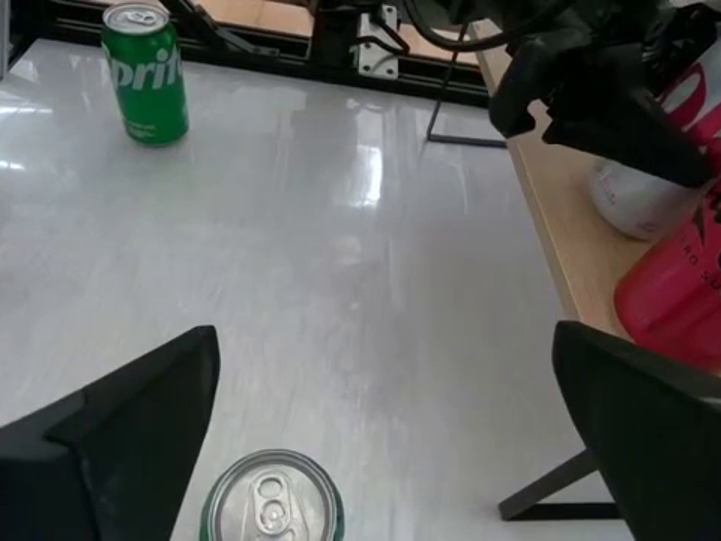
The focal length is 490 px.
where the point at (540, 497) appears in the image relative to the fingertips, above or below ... below
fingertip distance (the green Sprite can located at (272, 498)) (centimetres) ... 13.7
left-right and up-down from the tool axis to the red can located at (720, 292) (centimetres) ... 14.8 to the right, 2.3 down
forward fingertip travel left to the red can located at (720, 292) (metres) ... 0.092
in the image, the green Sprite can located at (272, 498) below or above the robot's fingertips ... below
